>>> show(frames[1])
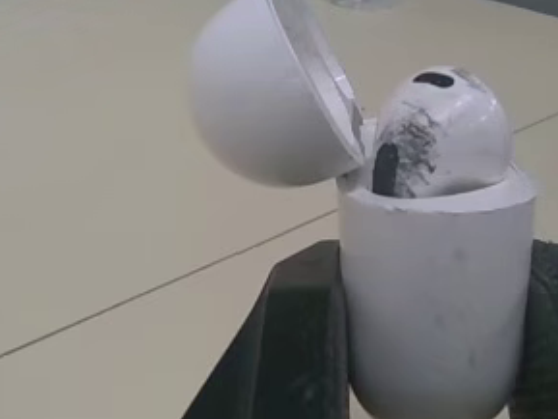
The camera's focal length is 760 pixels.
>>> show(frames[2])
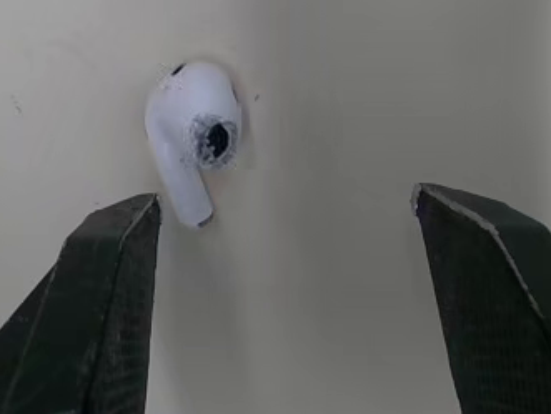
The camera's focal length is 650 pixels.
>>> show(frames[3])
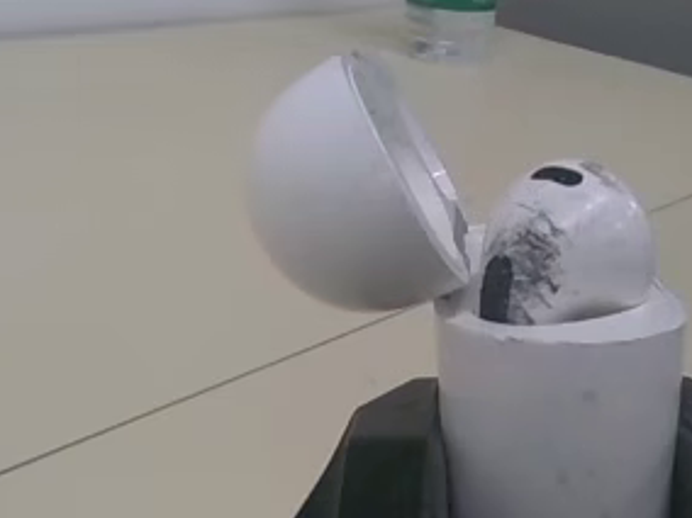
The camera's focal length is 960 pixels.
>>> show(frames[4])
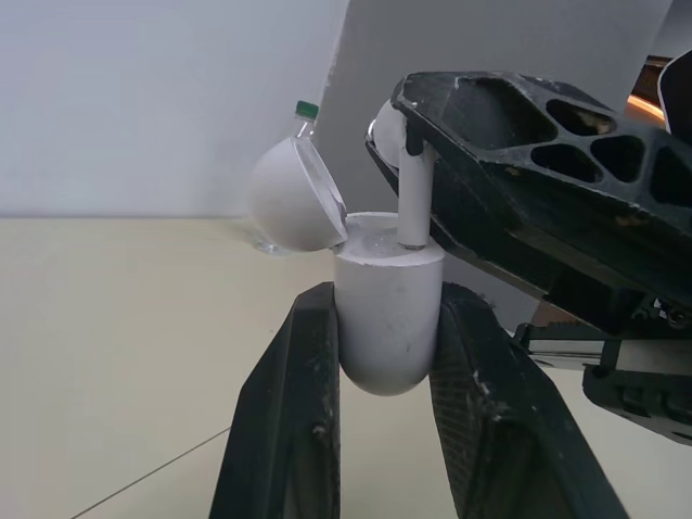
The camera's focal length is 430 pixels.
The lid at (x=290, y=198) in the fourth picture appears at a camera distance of 7.5cm.
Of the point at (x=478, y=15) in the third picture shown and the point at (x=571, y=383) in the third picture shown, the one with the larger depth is the point at (x=478, y=15) in the third picture shown.
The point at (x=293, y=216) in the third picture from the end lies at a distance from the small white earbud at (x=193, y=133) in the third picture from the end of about 2.5cm.
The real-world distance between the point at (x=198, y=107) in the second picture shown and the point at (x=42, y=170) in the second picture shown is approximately 3.3cm.
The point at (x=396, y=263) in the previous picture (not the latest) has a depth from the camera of 7.4cm.
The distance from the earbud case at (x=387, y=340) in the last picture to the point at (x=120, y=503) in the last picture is 19.8cm.
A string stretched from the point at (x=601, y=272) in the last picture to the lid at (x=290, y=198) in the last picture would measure 5.1cm.
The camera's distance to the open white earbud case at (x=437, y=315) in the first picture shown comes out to 7.2cm.
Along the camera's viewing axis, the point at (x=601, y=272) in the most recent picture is 6.4cm out.
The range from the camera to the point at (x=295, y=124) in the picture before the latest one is 7.6cm.
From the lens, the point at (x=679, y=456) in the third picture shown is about 7.4cm away.
